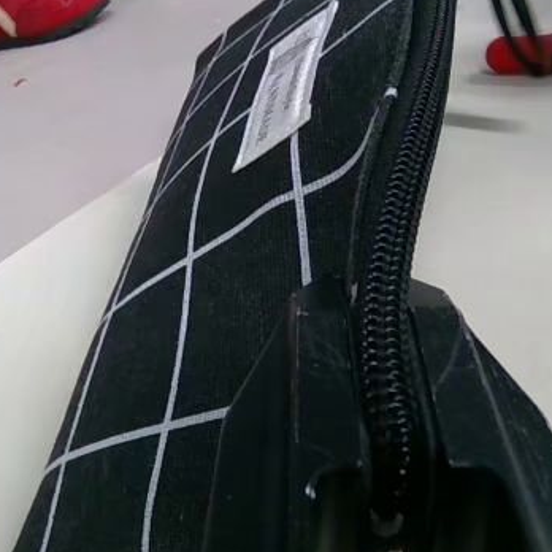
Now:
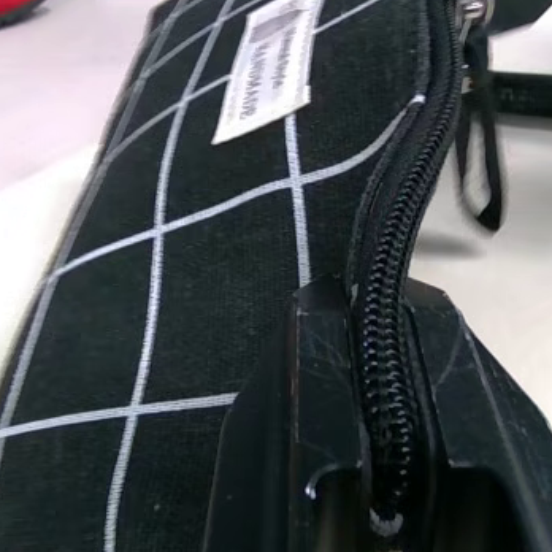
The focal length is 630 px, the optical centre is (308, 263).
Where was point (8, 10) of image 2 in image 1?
[76, 17]
